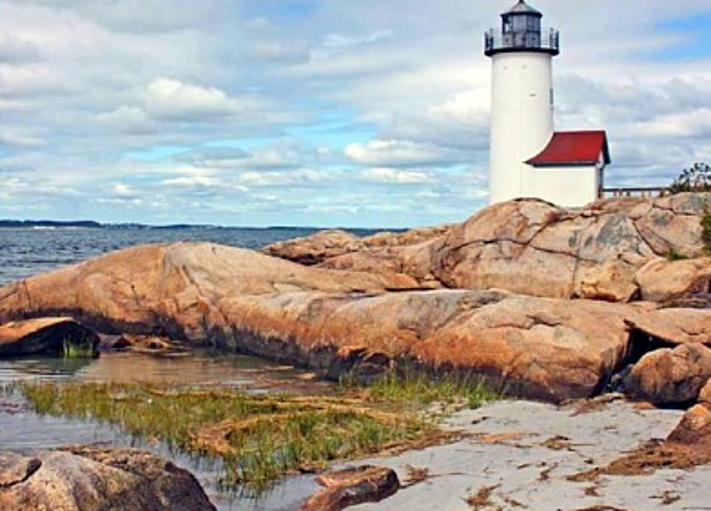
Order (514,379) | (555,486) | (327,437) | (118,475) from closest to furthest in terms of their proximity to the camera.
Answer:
(118,475), (555,486), (327,437), (514,379)

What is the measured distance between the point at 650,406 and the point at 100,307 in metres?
15.8

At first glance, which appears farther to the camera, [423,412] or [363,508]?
[423,412]

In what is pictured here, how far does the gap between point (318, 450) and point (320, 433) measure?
116cm

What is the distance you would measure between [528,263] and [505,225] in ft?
5.49

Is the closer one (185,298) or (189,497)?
(189,497)

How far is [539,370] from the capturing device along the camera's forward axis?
16.5 m

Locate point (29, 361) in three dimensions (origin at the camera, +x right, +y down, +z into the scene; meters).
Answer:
(-6.80, 2.22, 21.85)

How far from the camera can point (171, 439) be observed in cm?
1294

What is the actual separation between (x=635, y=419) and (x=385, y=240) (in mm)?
23956

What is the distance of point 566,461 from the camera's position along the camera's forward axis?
11378 millimetres

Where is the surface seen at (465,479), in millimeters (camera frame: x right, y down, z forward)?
(1102, 2255, 10688)

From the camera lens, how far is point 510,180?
43.5m

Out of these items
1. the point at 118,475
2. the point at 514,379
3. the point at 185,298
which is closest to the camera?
the point at 118,475

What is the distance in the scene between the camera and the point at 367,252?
106 feet

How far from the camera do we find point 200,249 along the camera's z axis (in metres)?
26.5

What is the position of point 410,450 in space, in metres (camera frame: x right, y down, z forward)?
(0.64, 2.26, 12.27)

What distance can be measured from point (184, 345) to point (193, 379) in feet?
18.2

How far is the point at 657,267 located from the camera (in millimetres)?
26542

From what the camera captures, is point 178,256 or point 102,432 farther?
point 178,256

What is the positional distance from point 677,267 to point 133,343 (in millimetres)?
13248

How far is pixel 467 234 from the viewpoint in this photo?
1178 inches

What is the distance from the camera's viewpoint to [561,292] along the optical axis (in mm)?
27798
